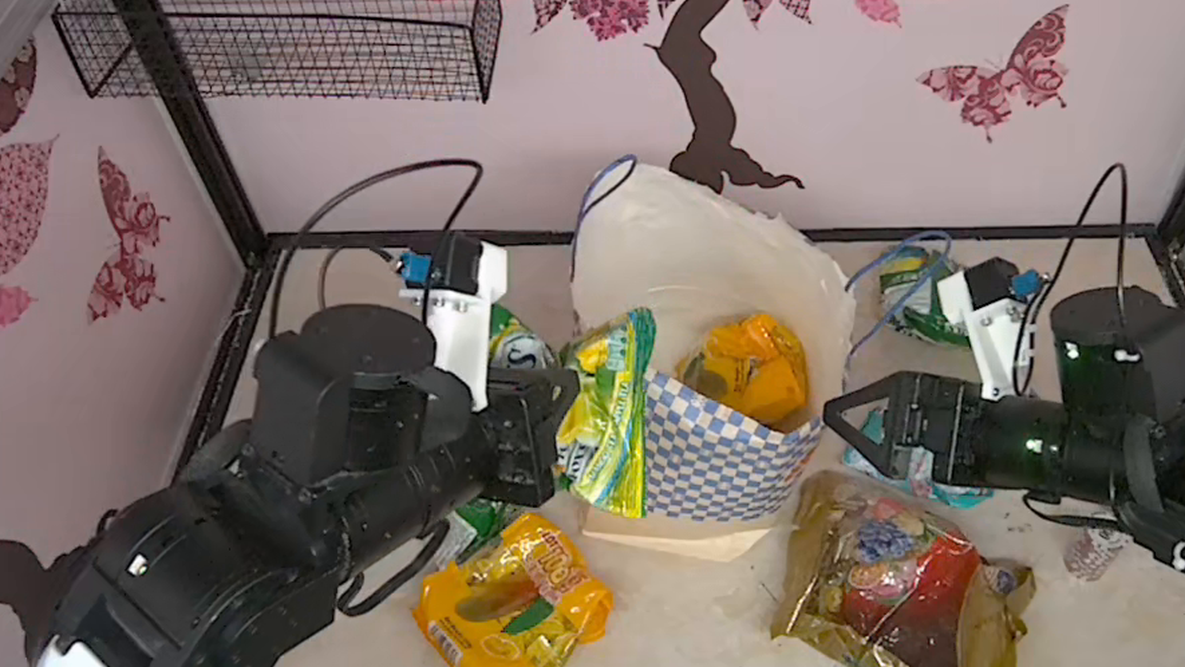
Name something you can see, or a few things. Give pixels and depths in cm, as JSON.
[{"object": "gold candy bag", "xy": [876, 576], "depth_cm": 87.7}]
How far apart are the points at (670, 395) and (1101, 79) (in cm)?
70.3
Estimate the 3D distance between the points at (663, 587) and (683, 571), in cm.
2.5
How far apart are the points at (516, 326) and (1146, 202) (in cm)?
95.8
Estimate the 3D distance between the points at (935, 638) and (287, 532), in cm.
60.8
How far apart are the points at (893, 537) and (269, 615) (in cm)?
60.9
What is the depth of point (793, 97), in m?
1.136
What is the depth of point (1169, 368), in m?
0.496
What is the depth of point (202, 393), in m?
1.159
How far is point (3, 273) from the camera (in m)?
0.824
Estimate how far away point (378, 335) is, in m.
0.422
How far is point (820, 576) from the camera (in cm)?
87.1
